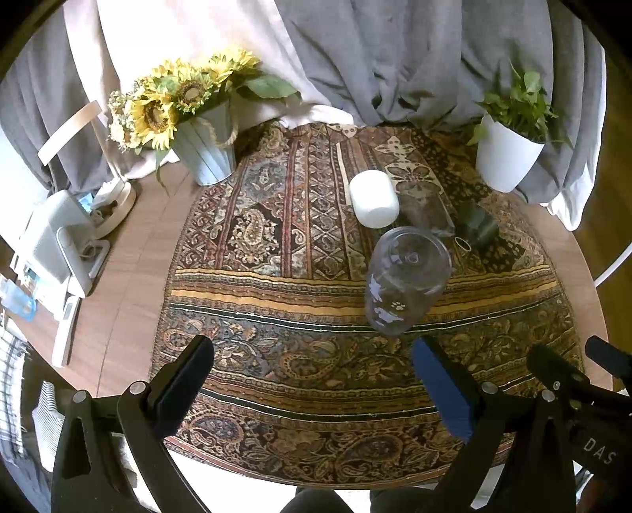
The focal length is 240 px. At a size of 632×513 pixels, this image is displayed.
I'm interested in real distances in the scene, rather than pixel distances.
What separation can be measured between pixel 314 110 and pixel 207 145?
271mm

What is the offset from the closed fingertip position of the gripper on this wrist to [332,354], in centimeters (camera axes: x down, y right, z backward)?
(6.3, 2.2, -12.6)

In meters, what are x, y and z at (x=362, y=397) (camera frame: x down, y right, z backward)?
(0.139, 0.053, -0.229)

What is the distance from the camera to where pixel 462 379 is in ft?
0.228

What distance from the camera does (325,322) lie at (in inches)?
11.04

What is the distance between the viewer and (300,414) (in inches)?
8.82

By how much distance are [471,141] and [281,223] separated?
37.8cm

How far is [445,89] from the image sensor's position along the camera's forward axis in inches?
12.48

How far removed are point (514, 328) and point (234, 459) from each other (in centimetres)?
39.0

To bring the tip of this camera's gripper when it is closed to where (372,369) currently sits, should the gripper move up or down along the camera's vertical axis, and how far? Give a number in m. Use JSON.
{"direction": "down", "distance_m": 0.078}

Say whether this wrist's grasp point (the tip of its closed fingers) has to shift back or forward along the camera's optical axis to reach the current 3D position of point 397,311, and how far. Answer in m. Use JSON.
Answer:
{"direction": "forward", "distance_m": 0.062}

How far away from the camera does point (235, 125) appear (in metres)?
0.380

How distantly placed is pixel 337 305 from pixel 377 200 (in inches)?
5.83

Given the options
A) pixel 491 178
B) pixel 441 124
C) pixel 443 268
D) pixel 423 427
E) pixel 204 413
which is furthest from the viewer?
pixel 441 124

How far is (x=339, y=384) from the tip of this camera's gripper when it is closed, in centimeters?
14.6

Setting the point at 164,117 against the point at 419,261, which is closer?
the point at 419,261

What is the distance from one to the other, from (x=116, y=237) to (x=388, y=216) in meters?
0.557

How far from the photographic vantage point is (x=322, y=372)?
248 millimetres

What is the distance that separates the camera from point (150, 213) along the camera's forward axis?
1.428 ft

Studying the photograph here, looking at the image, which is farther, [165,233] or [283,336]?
[165,233]

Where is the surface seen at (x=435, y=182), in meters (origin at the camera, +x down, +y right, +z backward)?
(-0.161, 0.235, -0.404)

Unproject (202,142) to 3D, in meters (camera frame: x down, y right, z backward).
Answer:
(-0.220, -0.196, -0.355)

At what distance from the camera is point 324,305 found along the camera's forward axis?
29.2 centimetres

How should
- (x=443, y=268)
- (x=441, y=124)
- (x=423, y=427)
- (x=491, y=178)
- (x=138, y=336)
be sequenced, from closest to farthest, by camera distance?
(x=443, y=268), (x=423, y=427), (x=138, y=336), (x=491, y=178), (x=441, y=124)

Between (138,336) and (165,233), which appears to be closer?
(138,336)

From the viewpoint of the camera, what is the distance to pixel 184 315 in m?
0.297

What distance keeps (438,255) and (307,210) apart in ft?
0.812
